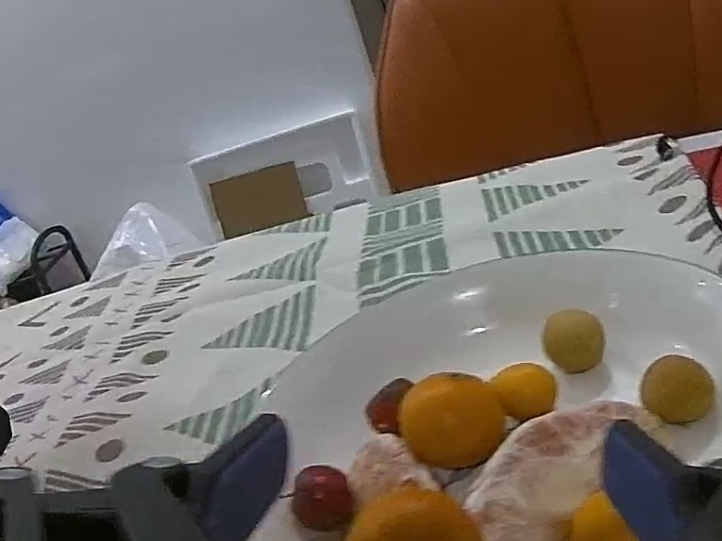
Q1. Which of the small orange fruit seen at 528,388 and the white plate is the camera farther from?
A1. white plate

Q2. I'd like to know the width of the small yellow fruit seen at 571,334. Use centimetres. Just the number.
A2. 2.6

